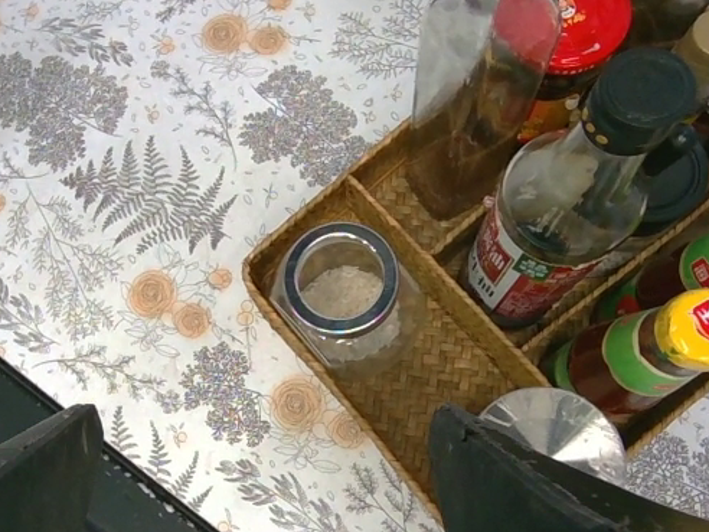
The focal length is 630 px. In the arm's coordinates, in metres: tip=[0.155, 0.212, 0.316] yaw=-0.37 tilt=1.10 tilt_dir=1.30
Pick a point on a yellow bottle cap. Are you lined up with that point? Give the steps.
Yellow bottle cap: at (705, 322)
Spot straight below the gripper: (345, 451)
Offset right in the image ≈ 0.157 m
Offset up in the image ≈ 0.044 m
Image right, in the arm's axes = (cos(yaw), sin(yaw)) = (cos(-0.37), sin(-0.37)) = (0.932, -0.362)
Image up, in the arm's axes = (-sin(yaw), cos(yaw)) = (0.362, 0.932)
Move = offset right × image right + offset up × image up = 0.157 × (0.932, -0.362) + 0.044 × (0.362, 0.932) = (0.162, -0.016) m
Target = tip + move = (0.155, 0.212) + (0.162, -0.016) = (0.317, 0.196) m
Length of the move = √(0.162² + (-0.016)²) = 0.163 m
Lined up (within 0.02 m)? 0.163 ≥ 0.02, so no
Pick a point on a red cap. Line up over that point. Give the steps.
Red cap: at (587, 36)
Spot straight below the gripper: (345, 451)
Offset right in the image ≈ 0.146 m
Offset up in the image ≈ 0.215 m
Image right, in the arm's axes = (cos(yaw), sin(yaw)) = (cos(-0.37), sin(-0.37)) = (0.932, -0.362)
Image up, in the arm's axes = (-sin(yaw), cos(yaw)) = (0.362, 0.932)
Move = offset right × image right + offset up × image up = 0.146 × (0.932, -0.362) + 0.215 × (0.362, 0.932) = (0.214, 0.148) m
Target = tip + move = (0.155, 0.212) + (0.214, 0.148) = (0.369, 0.360) m
Length of the move = √(0.214² + 0.148²) = 0.260 m
Lined up before moving (within 0.02 m)? 0.260 ≥ 0.02, so no
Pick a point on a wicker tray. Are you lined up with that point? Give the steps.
Wicker tray: at (471, 361)
Spot straight below the gripper: (345, 451)
Offset right in the image ≈ 0.092 m
Offset up in the image ≈ 0.062 m
Image right, in the arm's axes = (cos(yaw), sin(yaw)) = (cos(-0.37), sin(-0.37)) = (0.932, -0.362)
Image up, in the arm's axes = (-sin(yaw), cos(yaw)) = (0.362, 0.932)
Move = offset right × image right + offset up × image up = 0.092 × (0.932, -0.362) + 0.062 × (0.362, 0.932) = (0.108, 0.024) m
Target = tip + move = (0.155, 0.212) + (0.108, 0.024) = (0.263, 0.236) m
Length of the move = √(0.108² + 0.024²) = 0.111 m
Lined up (within 0.02 m)? 0.111 ≥ 0.02, so no
